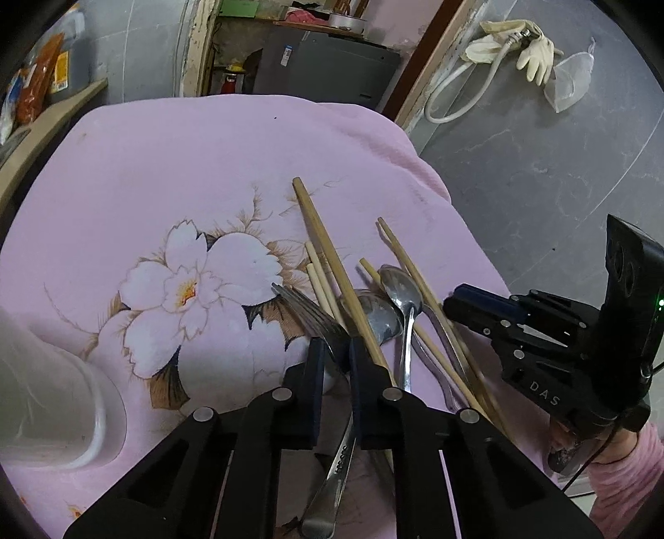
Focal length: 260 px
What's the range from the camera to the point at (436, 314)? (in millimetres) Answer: roughly 165 millimetres
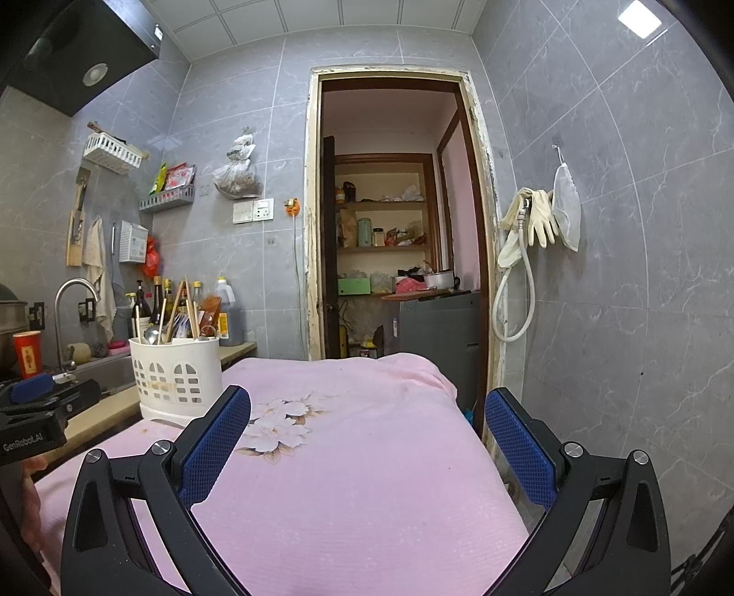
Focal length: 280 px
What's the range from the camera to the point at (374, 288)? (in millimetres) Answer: roughly 2233 millimetres
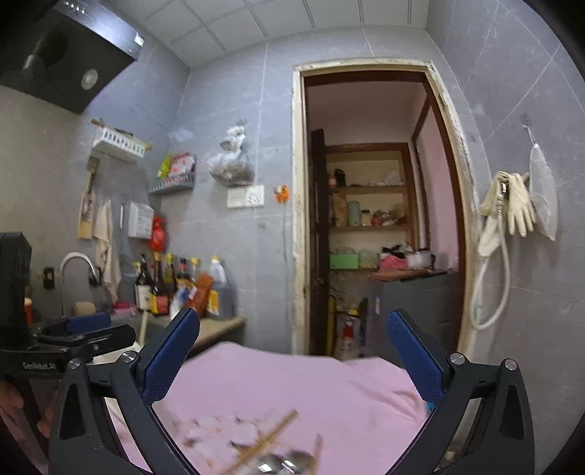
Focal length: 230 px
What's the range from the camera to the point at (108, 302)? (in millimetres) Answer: roughly 708 millimetres
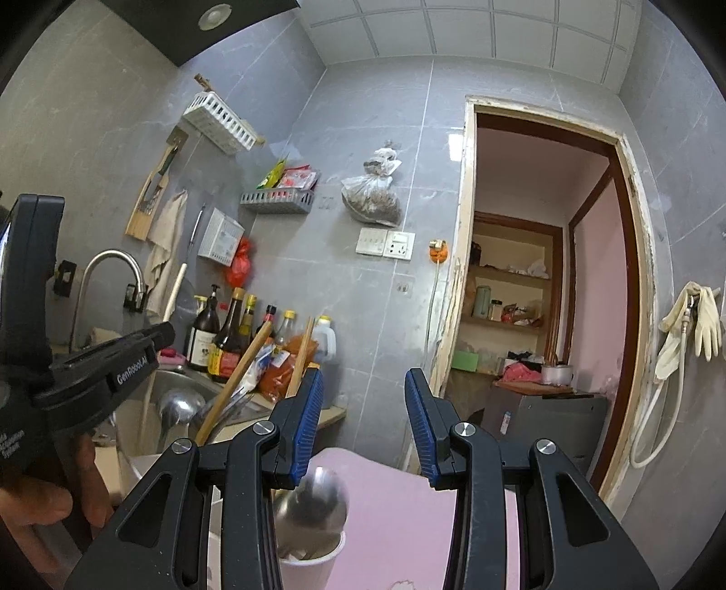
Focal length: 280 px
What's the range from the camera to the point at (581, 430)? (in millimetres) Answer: roughly 817 millimetres
